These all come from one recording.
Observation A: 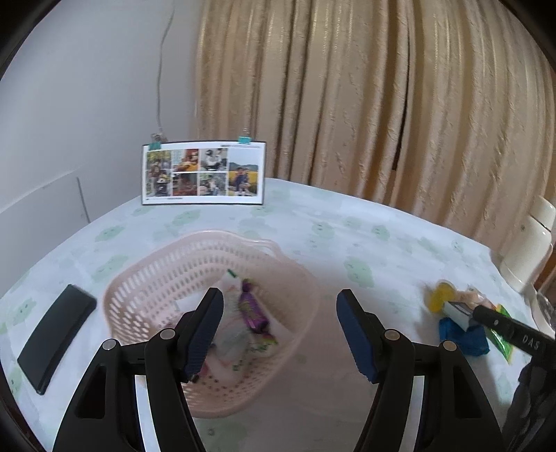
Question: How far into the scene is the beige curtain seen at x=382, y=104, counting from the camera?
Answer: Roughly 26.1 in.

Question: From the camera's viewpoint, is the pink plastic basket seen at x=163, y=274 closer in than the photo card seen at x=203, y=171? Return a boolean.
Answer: true

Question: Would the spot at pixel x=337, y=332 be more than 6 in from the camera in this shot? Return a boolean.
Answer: true

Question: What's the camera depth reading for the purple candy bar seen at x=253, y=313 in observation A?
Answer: Estimated at 7.5 in.

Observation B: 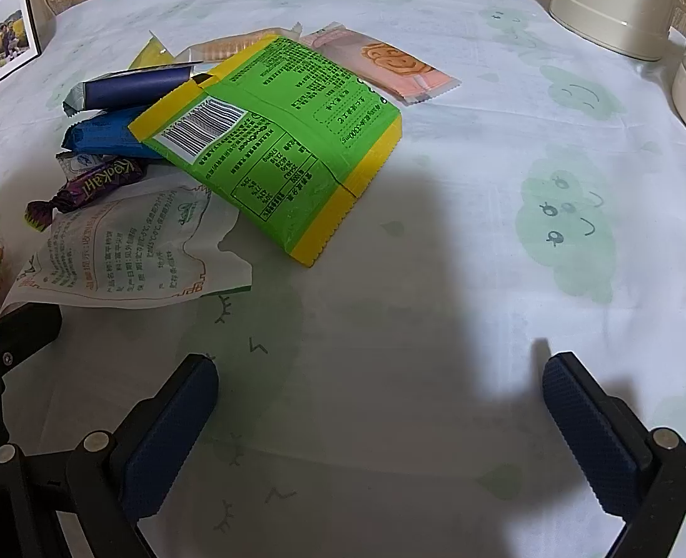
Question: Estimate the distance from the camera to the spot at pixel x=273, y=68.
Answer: Roughly 5.8 in from the viewpoint.

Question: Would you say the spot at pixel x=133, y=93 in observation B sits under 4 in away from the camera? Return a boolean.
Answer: false

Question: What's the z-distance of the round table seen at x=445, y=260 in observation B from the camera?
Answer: Its depth is about 5.2 in.

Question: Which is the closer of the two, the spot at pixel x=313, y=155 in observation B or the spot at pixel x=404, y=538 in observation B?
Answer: The spot at pixel x=404, y=538 in observation B is nearer the lens.

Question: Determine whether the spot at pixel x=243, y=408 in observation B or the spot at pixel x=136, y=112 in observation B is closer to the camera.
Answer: Going with the spot at pixel x=243, y=408 in observation B.

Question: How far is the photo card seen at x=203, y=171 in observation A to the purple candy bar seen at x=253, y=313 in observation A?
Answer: Straight line: 13.8 in.

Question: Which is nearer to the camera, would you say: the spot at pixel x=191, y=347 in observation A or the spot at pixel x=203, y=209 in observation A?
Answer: The spot at pixel x=191, y=347 in observation A, it seems.

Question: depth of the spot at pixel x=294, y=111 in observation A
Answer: Maybe 31.9 in.

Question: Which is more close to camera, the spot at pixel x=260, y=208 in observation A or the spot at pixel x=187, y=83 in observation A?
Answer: The spot at pixel x=260, y=208 in observation A, I think.

